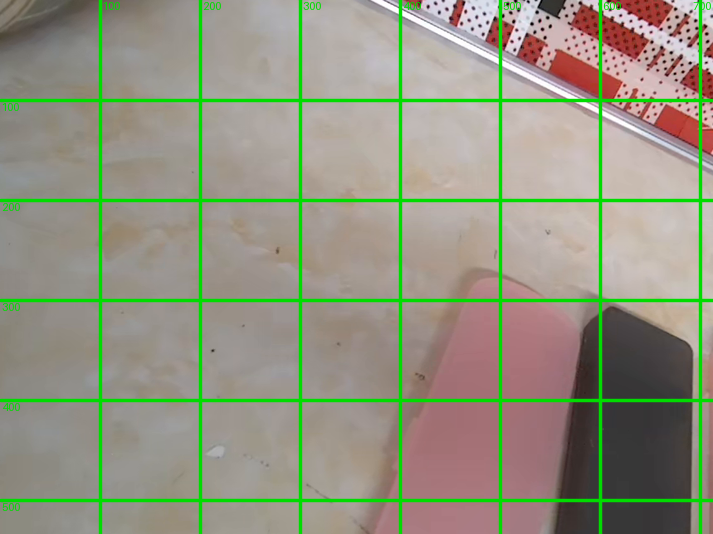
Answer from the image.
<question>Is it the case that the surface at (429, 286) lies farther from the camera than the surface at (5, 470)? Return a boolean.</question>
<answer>True</answer>
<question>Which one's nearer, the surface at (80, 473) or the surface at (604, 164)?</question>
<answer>surface at (80, 473)</answer>
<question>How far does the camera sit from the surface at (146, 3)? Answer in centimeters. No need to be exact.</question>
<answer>39</answer>
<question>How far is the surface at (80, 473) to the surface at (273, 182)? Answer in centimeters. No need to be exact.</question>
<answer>16</answer>
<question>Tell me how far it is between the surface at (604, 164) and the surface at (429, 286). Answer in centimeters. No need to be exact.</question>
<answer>19</answer>
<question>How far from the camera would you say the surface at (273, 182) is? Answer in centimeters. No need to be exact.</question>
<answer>34</answer>
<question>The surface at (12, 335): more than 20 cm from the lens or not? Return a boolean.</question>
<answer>True</answer>
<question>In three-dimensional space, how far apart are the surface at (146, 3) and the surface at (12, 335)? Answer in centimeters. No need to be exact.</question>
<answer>20</answer>
